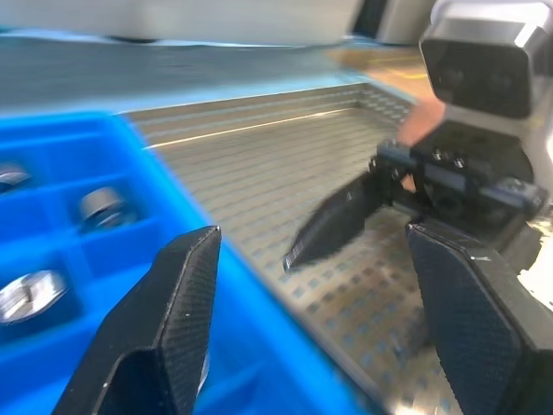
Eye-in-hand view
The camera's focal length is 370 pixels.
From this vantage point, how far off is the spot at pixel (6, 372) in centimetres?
14.5
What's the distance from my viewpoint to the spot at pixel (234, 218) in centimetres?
30.7
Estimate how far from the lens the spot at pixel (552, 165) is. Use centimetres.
16.9
